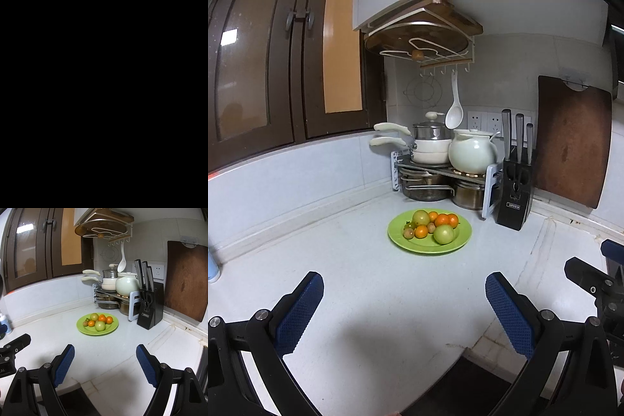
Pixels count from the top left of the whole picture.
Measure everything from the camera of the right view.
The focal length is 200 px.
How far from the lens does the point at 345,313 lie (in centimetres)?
29.0

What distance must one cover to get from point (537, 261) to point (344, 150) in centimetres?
65.7

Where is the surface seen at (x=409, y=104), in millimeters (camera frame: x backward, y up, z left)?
(-713, 417, 20)

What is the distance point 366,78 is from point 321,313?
789 millimetres

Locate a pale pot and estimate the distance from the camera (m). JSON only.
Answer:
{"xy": [472, 153], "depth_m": 0.530}

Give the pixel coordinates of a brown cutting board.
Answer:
[570, 144]

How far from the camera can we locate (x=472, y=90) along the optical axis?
63.4 centimetres

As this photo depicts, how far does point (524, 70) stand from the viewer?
18.49 inches

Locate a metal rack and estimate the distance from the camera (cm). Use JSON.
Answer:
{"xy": [444, 171], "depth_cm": 62.2}

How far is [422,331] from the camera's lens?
0.264m

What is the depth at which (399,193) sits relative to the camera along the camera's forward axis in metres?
0.796

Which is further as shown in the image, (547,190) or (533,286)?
(547,190)

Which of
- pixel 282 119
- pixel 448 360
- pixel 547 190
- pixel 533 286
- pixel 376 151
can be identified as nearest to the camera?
pixel 448 360

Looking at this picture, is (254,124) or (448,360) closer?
(448,360)

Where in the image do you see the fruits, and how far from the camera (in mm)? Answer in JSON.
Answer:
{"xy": [432, 224], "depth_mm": 510}

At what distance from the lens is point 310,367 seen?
18.3 cm

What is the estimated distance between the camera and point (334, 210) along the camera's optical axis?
0.630m

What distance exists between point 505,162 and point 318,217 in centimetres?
58.7

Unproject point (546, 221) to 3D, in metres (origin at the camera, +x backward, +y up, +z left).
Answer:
(-0.572, -0.040, -0.452)

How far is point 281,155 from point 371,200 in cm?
37.1

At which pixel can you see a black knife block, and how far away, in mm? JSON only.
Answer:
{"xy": [516, 198], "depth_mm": 509}

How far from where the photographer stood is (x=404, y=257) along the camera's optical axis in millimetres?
432

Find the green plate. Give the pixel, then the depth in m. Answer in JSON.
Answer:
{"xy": [458, 243], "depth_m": 0.457}
